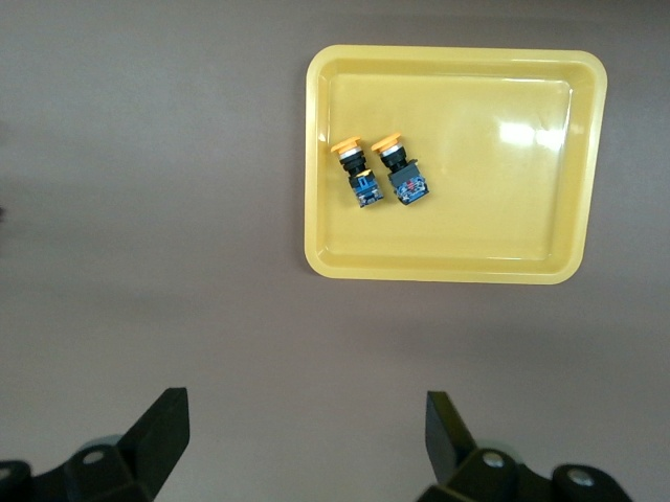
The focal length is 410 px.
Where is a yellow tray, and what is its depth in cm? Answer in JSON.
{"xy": [455, 267], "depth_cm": 49.4}
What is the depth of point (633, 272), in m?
0.507
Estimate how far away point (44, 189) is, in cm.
50.6
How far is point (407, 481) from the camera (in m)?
0.574
